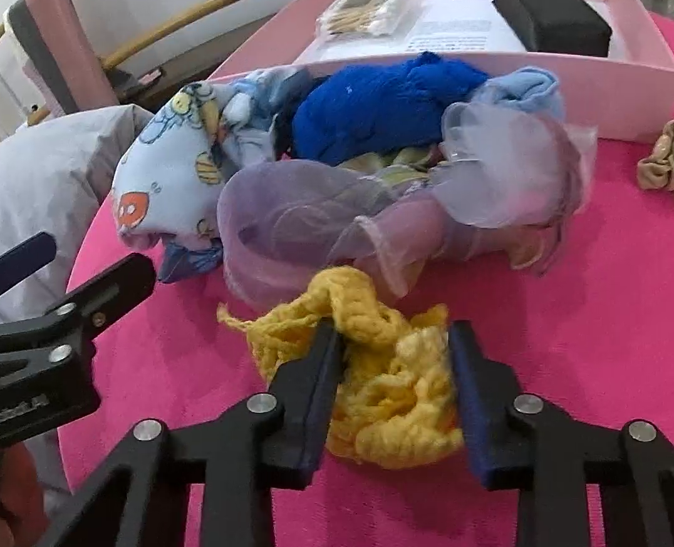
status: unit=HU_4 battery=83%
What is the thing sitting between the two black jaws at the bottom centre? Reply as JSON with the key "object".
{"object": "crumpled yellow knitted or crocheted item"}

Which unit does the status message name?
The status message names unit HU_4.

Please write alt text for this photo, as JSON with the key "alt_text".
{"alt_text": "Black gripper jaws around a yellow knitted item on a pink surface, with blue, patterned and sheer lilac fabrics beyond it"}

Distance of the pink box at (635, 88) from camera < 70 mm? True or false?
false

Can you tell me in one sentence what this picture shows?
A black gripper is positioned around a yellow knitted item on a bright pink surface, with a pile of colourful bunched fabrics and a pink tray behind it.

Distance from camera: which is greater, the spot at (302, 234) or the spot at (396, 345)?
the spot at (302, 234)

